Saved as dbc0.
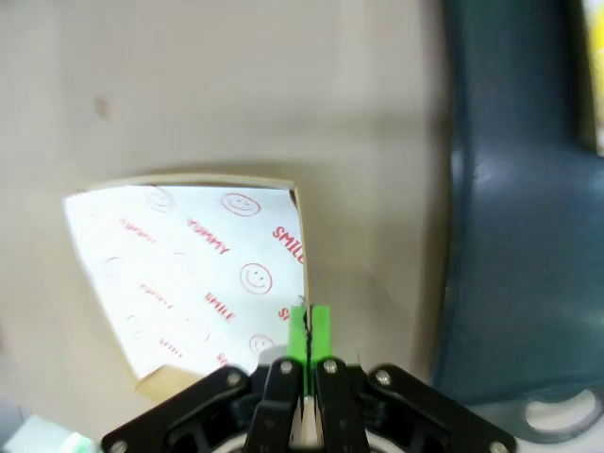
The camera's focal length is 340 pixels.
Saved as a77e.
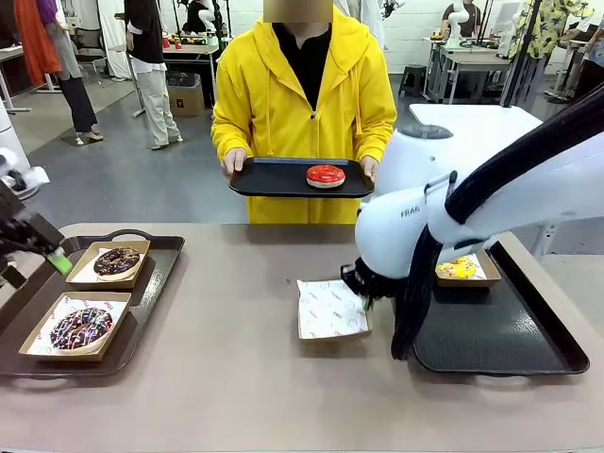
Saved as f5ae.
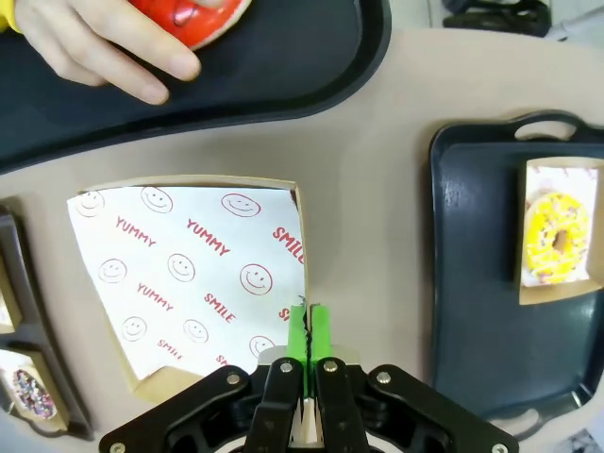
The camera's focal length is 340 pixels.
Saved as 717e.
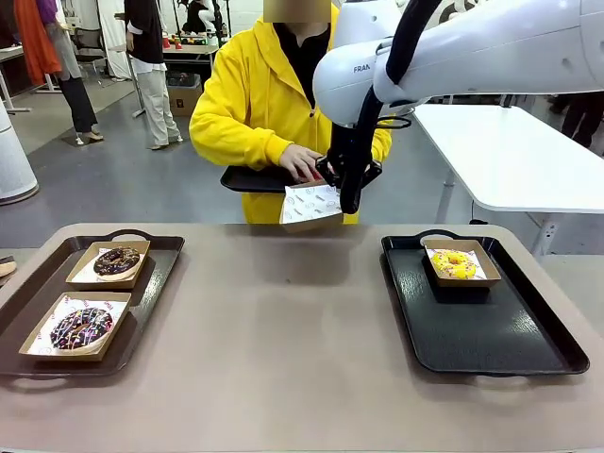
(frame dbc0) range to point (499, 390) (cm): 22
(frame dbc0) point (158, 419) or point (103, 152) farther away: point (103, 152)
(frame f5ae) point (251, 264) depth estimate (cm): 15
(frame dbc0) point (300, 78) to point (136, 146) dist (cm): 12
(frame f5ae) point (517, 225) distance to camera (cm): 31
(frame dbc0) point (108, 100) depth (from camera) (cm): 20
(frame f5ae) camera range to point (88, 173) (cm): 33
